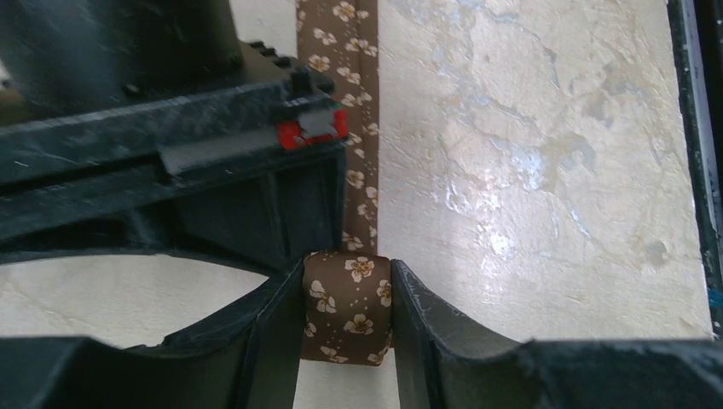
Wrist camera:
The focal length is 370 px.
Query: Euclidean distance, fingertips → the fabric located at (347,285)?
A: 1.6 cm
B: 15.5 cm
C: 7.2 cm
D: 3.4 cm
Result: A
